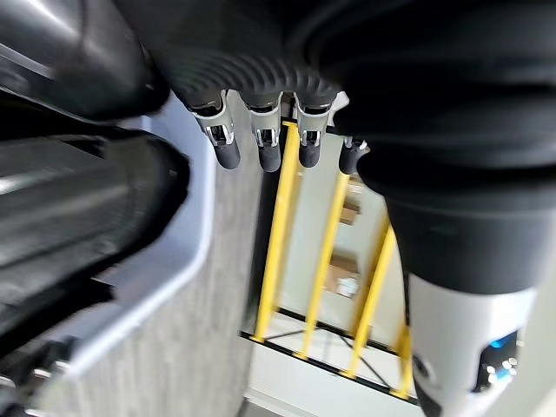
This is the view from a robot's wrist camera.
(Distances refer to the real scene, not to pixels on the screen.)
[INFO] distance from the spot at 421,344 to the spot at 151,355: 1026 mm.
[INFO] distance from the spot at 247,58 to the spot at 227,163: 97 mm.
[INFO] distance from the spot at 43,353 to the spot at 231,75: 219 mm.
[INFO] the spot at 231,75 depth value: 83 mm.
